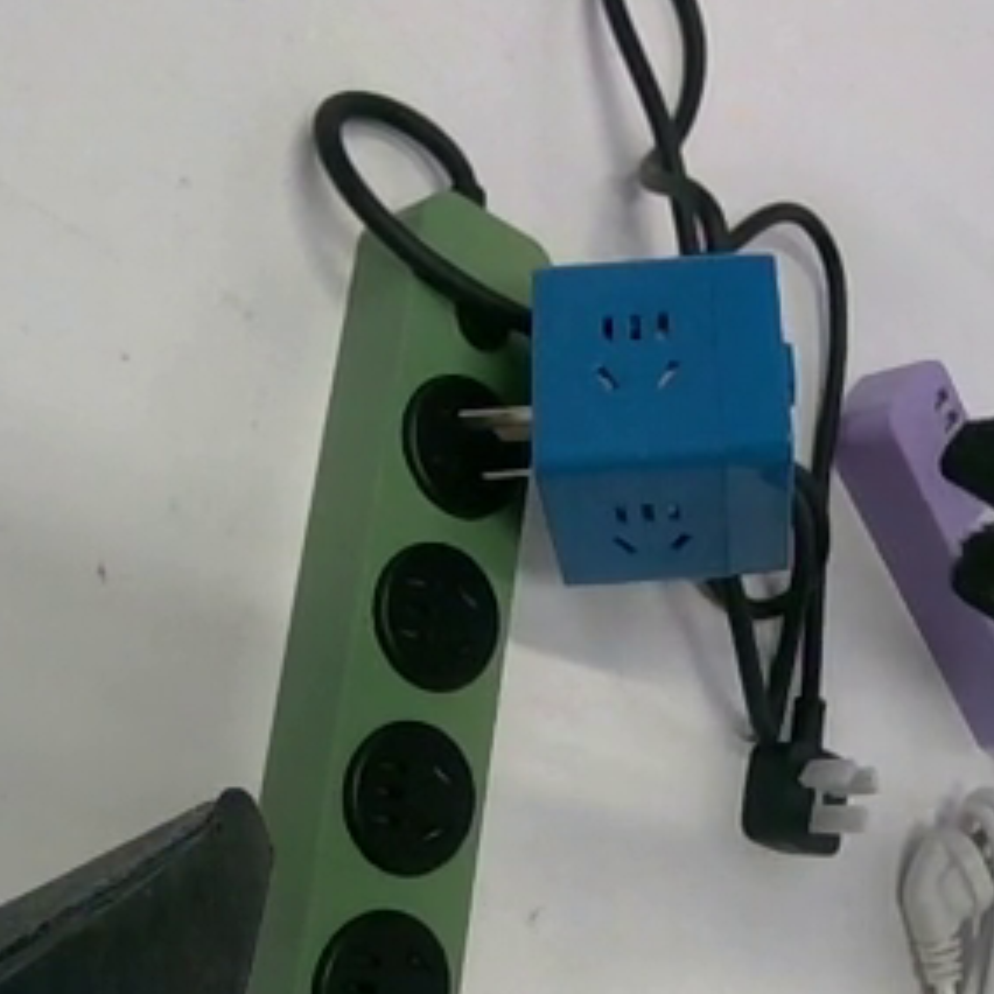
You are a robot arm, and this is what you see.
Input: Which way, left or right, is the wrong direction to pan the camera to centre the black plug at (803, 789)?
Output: Left.
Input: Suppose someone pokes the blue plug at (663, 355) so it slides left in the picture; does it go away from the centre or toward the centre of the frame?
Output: Toward the centre.
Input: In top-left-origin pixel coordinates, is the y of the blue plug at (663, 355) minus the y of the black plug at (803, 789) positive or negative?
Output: Negative.
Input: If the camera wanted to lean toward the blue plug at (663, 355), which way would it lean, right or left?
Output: Right.
